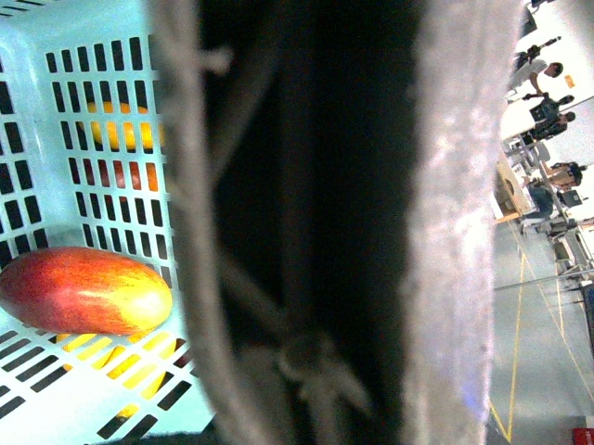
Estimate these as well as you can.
Input: Between the point at column 80, row 245 and the point at column 162, row 362, what's closest to the camera?
Output: point at column 162, row 362
Input: What's the depth to the point at column 78, row 165 (centimeters)?
Output: 30.1
Input: Estimate the distance between the camera and the point at column 53, row 127. Answer in centimeters.
Output: 29.5
Input: Checking: how far is the point at column 159, row 371 from my camera right now (centimeters)?
Output: 26.1
Input: If I drew a straight line from the point at column 52, row 137 to the point at column 93, row 143, how long would it be (centimeters)?
Output: 4.0
Input: Report the depth value at the point at column 93, row 143. Answer in centimeters.
Output: 29.0
